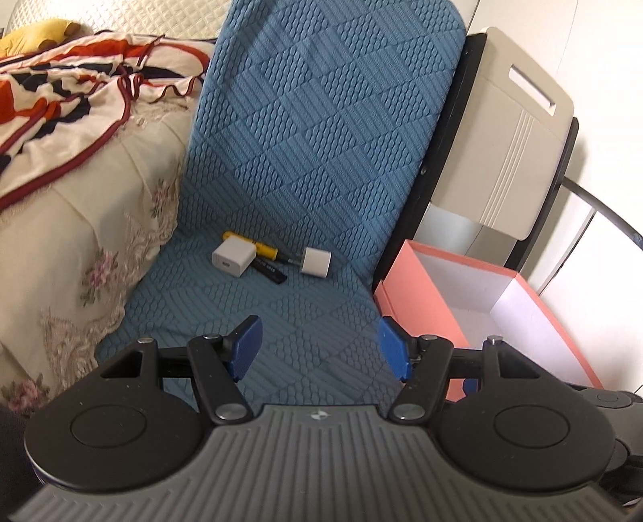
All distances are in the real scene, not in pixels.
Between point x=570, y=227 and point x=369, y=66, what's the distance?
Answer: 63.5 centimetres
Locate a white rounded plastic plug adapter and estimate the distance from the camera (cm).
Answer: x=317, y=261, 51.1 centimetres
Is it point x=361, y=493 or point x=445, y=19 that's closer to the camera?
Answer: point x=361, y=493
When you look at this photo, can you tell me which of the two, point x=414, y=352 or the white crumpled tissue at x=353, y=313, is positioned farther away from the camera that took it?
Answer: I can't find the white crumpled tissue in this picture.
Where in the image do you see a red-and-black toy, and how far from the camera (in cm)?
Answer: I'd need a view that shows the red-and-black toy, and this one doesn't.
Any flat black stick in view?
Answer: yes
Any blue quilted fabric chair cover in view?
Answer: yes
